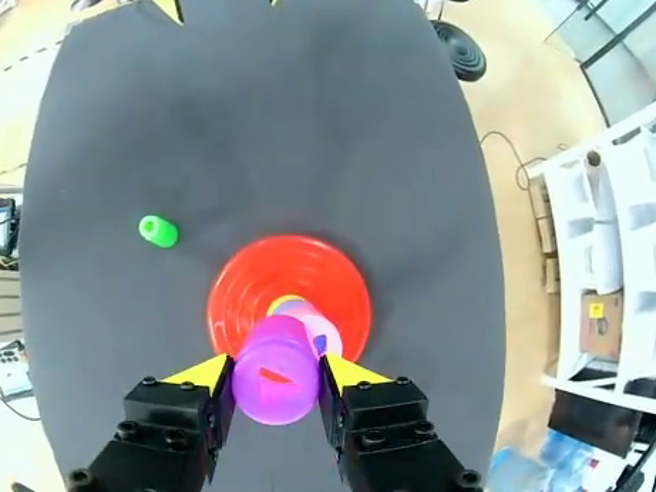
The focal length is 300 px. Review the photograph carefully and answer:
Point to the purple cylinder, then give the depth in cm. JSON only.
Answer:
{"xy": [275, 370], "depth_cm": 7.9}

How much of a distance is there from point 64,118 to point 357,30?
0.466m

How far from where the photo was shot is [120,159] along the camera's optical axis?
0.976ft

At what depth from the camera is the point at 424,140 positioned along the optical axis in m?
0.366

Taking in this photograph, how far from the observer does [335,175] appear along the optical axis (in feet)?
1.114

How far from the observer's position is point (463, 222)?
14.20 inches

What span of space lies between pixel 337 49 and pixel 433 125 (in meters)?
0.172

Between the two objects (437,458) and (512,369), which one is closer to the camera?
(437,458)

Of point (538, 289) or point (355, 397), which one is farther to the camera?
point (538, 289)

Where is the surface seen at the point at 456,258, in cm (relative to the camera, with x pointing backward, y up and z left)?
(-35.3, -1.4, -16.1)

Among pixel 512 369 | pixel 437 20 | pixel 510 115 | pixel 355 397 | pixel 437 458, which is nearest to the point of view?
pixel 437 458

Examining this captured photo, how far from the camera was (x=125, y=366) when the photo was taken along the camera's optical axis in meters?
0.271

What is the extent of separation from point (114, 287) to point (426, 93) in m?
0.483

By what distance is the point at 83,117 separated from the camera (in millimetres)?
291

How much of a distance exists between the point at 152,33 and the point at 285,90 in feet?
0.831

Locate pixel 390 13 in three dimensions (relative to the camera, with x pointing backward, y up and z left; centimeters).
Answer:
(-39.6, 39.7, -12.3)

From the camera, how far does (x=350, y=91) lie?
358 millimetres

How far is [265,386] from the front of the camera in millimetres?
78

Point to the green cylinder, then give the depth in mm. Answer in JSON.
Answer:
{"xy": [158, 232], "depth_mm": 250}
